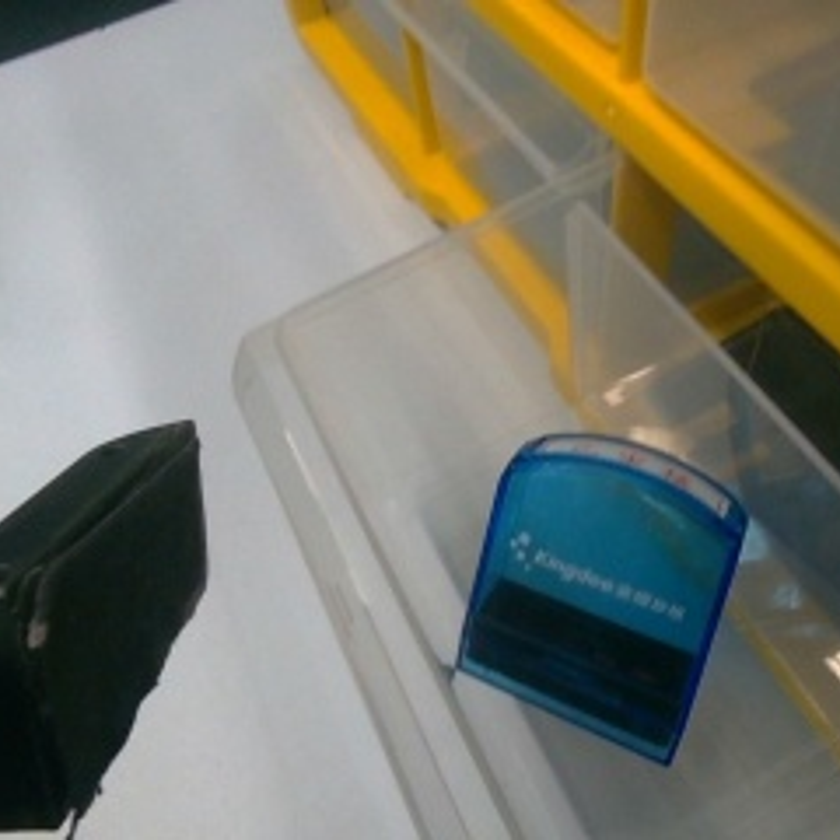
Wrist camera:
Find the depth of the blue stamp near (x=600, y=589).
approximately 5.9 in
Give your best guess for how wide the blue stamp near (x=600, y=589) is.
approximately 1.8 in
